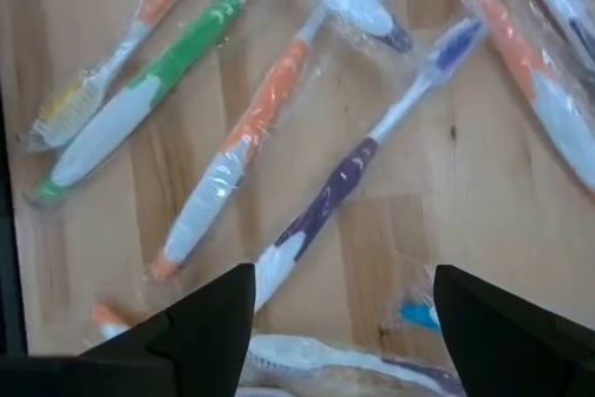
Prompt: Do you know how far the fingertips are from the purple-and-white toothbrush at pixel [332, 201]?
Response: Distance from the fingertips to the purple-and-white toothbrush at pixel [332, 201]: 60 mm.

